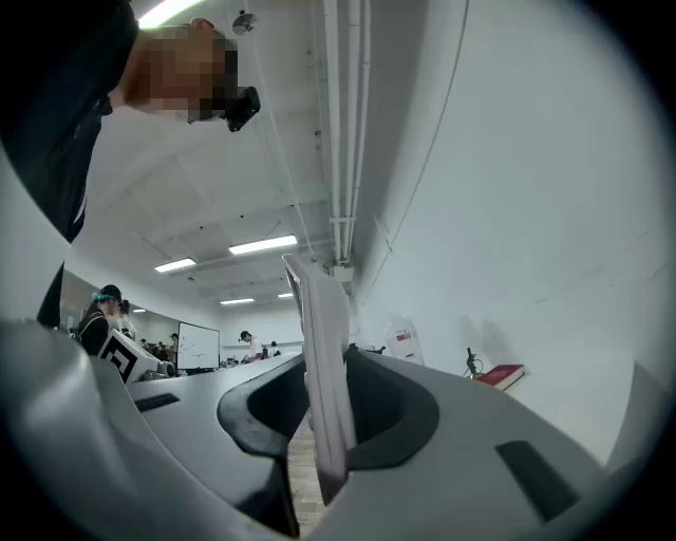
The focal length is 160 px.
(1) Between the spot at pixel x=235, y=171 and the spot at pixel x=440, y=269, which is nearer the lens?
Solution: The spot at pixel x=440, y=269, by the look of it.
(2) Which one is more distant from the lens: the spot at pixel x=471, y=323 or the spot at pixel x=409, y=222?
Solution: The spot at pixel x=409, y=222 is the farther one.
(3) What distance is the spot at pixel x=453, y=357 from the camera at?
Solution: Somewhere near 0.94 meters.
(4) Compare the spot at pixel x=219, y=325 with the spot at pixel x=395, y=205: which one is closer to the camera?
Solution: The spot at pixel x=395, y=205 is nearer the lens.
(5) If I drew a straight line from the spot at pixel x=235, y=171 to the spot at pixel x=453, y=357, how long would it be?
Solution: Just about 3.66 meters.
